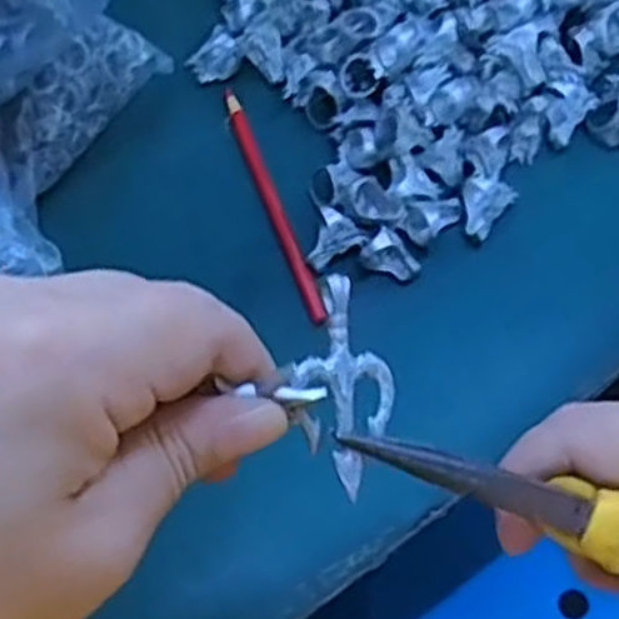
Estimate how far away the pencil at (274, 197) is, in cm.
59.5
